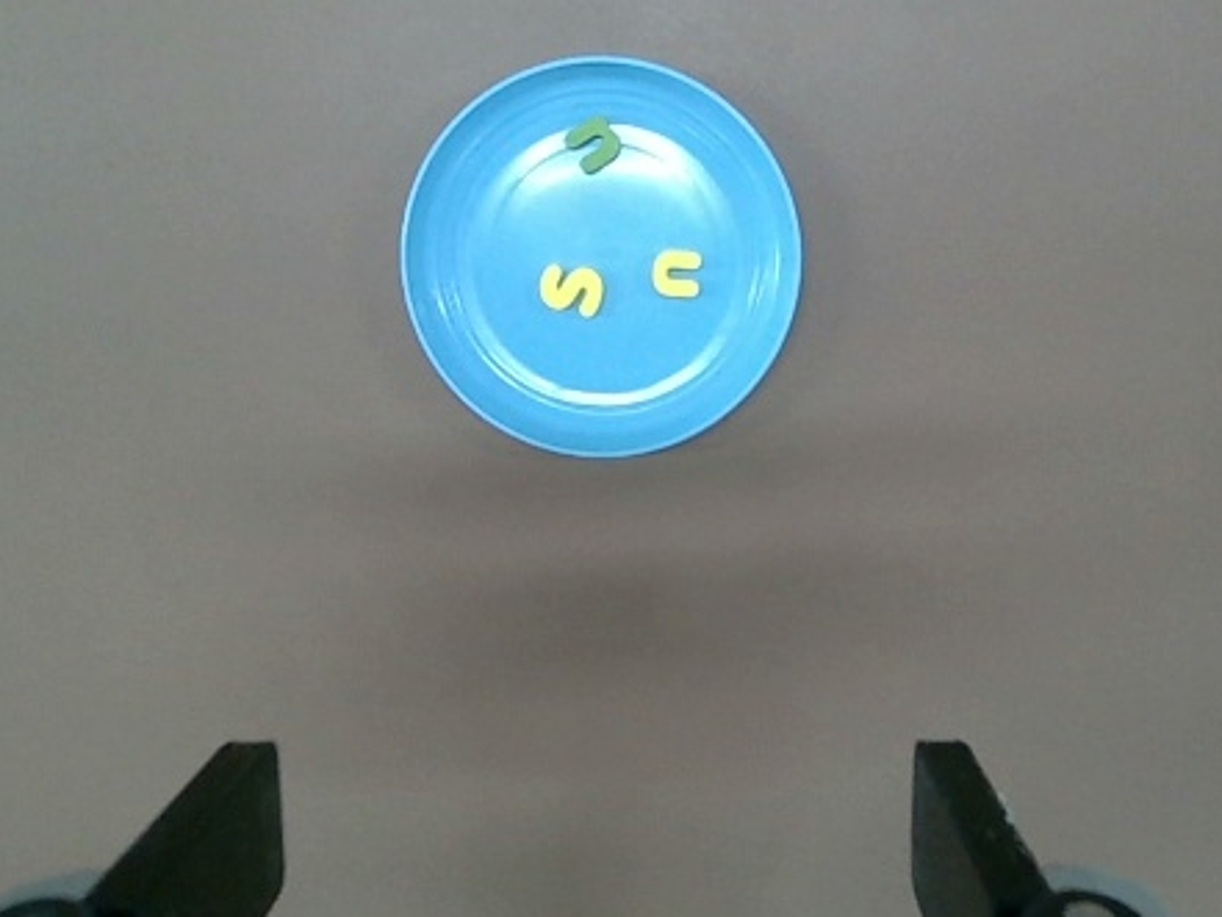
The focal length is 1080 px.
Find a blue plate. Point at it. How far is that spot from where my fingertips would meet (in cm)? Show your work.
Where the fingertips would meet: at (600, 764), depth ≈ 16.4 cm
Blue plate: at (599, 234), depth ≈ 54.6 cm
Ahead = object depth − fingertip depth = 54.6 − 16.4 = 38.2 cm
Right of the fingertips ≈ -2.4 cm
Down from the fingertips ≈ -12.5 cm
Distance = √(ahead² + right² + down²) = √(38.2² + (-2.4)² + (-12.5)²) = 40.3 cm
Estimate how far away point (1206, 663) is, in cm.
58.7
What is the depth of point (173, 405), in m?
0.56
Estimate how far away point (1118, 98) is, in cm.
54.5
